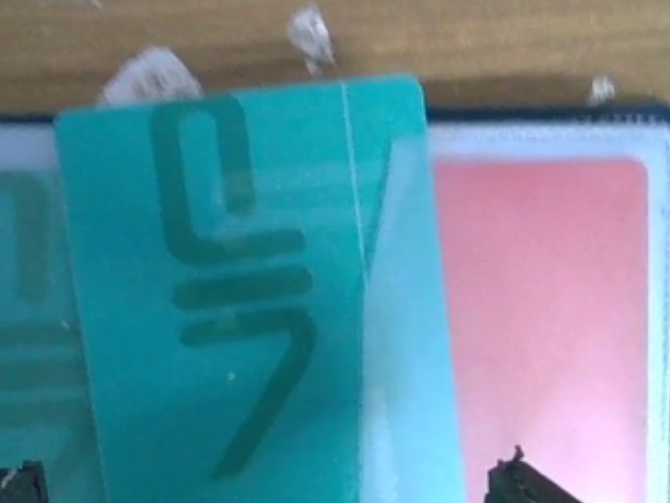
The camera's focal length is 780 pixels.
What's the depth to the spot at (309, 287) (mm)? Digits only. 114
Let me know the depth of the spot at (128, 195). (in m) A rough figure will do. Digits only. 0.11
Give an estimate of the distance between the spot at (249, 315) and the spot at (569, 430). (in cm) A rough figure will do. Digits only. 5
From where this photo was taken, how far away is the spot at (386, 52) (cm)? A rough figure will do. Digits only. 13
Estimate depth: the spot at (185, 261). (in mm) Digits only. 109
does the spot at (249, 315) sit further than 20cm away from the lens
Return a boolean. false
